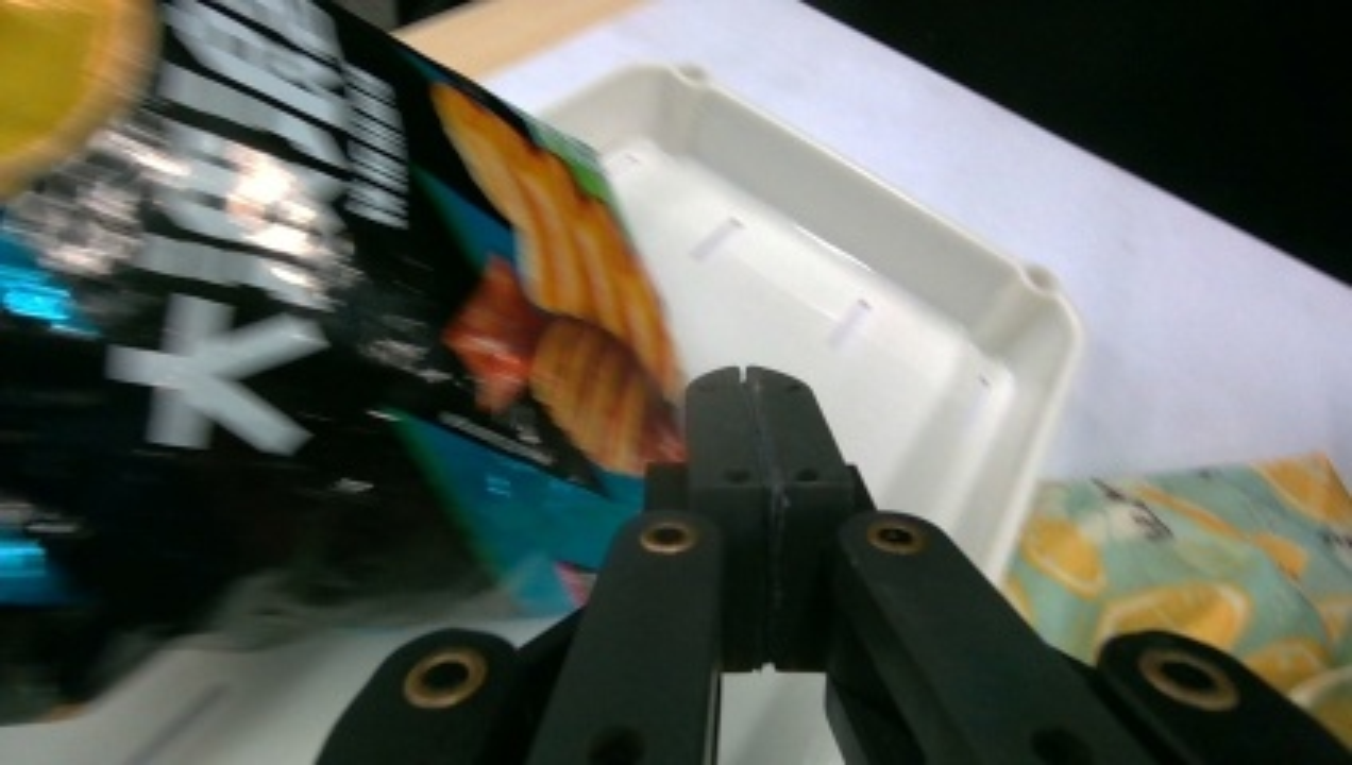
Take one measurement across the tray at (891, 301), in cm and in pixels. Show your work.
Physical span ≈ 21.0 cm
Edges: (547, 114), (1051, 444)
Apparent span = √((1051 - 547)² + (444 - 114)²) = 602 px
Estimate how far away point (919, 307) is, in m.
0.283
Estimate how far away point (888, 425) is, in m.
0.244
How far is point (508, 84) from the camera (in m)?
0.320
